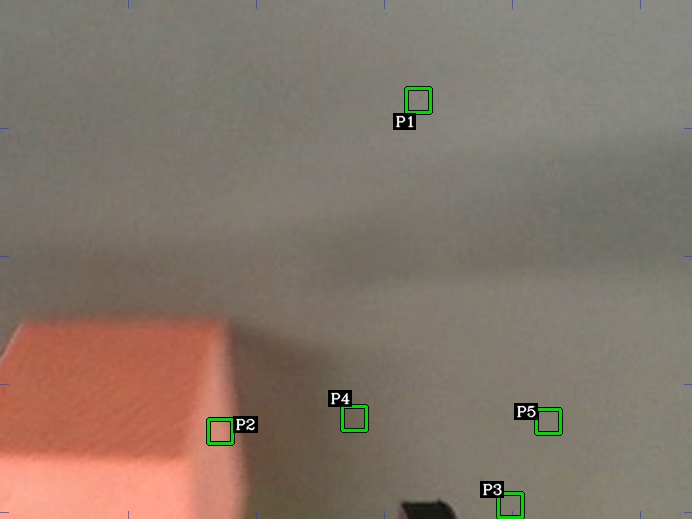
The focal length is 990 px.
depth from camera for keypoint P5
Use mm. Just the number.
290

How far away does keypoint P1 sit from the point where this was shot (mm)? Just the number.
245

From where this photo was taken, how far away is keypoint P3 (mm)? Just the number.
305

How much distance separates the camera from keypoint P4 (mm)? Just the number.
292

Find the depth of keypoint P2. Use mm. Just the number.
269

